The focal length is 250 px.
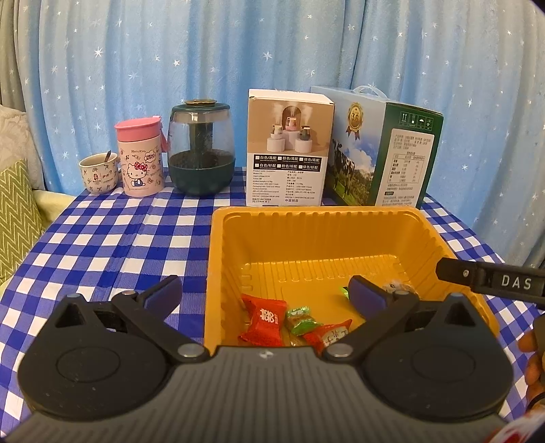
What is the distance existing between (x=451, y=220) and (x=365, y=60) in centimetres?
44.1

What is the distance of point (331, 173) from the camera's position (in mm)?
463

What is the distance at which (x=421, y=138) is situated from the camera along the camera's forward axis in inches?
12.46

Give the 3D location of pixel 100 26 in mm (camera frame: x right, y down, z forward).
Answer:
(-521, -598, 502)

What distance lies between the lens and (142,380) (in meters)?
0.045

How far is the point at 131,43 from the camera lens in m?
0.551

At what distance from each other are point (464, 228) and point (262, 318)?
45.0 cm

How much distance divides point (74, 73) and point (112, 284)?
34.69 inches

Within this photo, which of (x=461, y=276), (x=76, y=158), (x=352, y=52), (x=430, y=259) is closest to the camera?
(x=461, y=276)

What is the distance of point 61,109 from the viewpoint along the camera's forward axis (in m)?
0.688

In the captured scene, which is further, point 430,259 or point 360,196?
point 360,196

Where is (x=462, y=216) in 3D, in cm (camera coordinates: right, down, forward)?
(73.3, 0.1, 74.5)

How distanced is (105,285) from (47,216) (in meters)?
0.883

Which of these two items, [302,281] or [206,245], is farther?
[206,245]

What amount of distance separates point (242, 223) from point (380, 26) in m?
0.609

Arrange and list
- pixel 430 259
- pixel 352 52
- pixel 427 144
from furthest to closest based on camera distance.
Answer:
1. pixel 352 52
2. pixel 427 144
3. pixel 430 259

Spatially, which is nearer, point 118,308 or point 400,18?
point 118,308

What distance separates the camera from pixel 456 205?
0.703 metres

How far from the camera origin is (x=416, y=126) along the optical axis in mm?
305

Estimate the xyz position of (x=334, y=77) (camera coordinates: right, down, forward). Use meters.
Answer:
(0.163, -0.329, 0.530)

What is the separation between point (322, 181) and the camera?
419 mm

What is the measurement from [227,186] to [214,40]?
1.346ft

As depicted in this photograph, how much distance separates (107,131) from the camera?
70.1 cm
